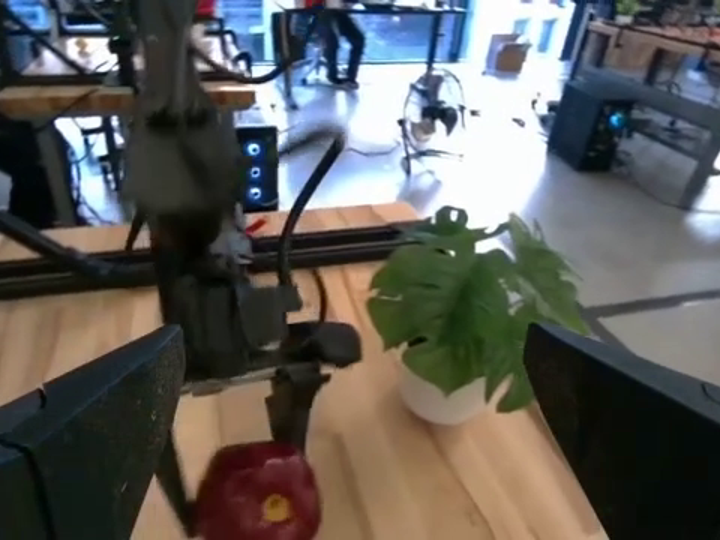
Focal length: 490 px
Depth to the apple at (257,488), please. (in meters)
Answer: 0.244 m
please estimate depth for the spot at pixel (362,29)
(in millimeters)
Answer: 4434 mm
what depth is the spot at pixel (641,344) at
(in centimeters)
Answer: 199.5 cm
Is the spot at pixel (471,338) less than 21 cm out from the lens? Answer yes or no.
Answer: No
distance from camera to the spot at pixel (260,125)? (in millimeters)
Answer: 2350 mm
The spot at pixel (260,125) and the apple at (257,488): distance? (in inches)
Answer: 90.6 in
